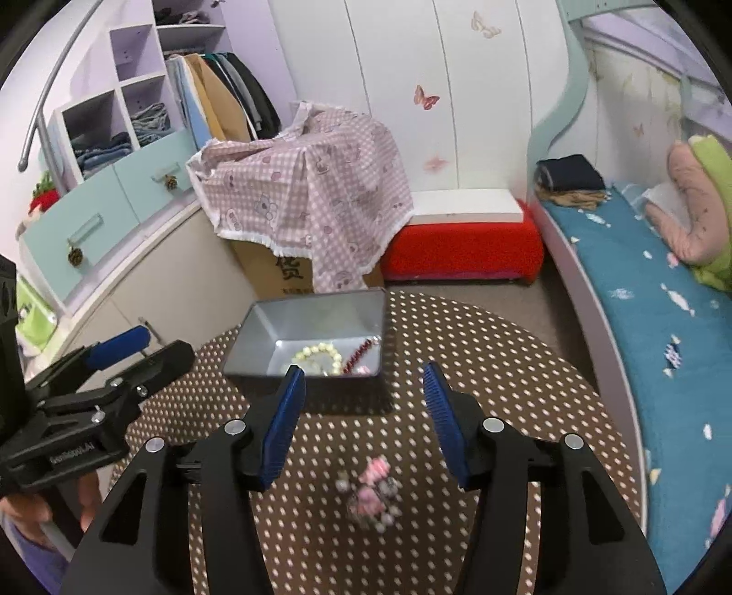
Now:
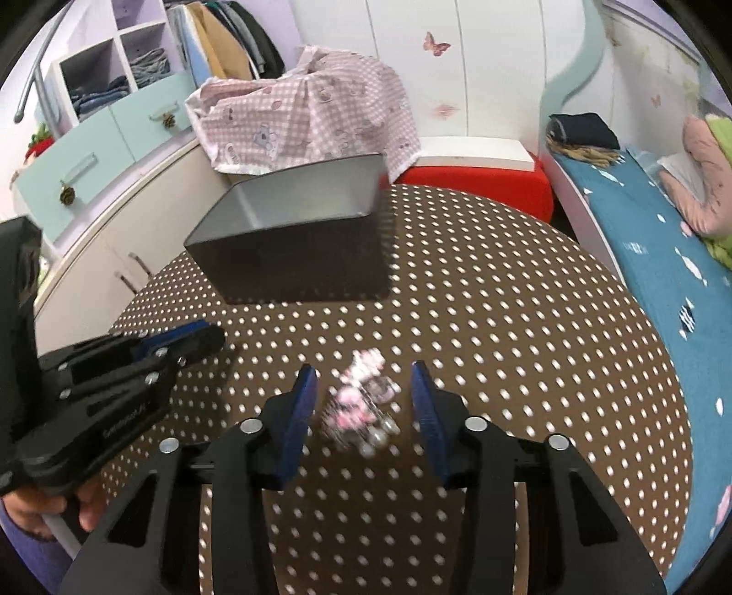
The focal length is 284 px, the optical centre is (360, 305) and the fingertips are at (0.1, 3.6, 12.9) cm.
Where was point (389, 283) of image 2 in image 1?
[391, 401]
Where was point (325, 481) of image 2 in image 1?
[353, 547]
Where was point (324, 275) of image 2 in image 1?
[339, 394]
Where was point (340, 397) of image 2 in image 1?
[359, 493]
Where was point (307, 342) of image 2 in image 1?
[330, 449]
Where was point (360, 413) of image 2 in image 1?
[375, 503]
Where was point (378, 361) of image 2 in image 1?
[385, 466]
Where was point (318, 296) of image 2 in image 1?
[335, 410]
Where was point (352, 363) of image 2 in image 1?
[367, 468]
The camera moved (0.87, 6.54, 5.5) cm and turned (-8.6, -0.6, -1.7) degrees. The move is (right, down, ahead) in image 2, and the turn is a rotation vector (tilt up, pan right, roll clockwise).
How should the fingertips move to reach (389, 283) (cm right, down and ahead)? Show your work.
Match in image 1: (391, 401)
Lens distortion: too large to triangulate
Estimated depth ≈ 19.0 cm
Right of the camera = (x − centre x) × depth ÷ focal length = (389 − 360) × 19.0 ÷ 284 = 1.9 cm
Down from the camera = (y − centre y) × depth ÷ focal length = (283 − 305) × 19.0 ÷ 284 = -1.5 cm
Offset = (right, down, depth) − fingertips = (1.9, -1.5, 19.0) − (0.1, 3.6, 12.9) = (1.8, -5.1, 6.1) cm
Between the fingers? no
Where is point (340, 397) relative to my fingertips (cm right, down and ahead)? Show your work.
Match in image 1: (359, 493)
Lens distortion: too large to triangulate
Estimated depth ≈ 14.1 cm
Right of the camera ≈ -1.1 cm
Down from the camera ≈ 4.8 cm
Offset = (right, down, depth) − fingertips = (-1.1, 4.8, 14.1) − (0.1, 3.6, 12.9) = (-1.2, 1.2, 1.2) cm
Between the fingers? maybe
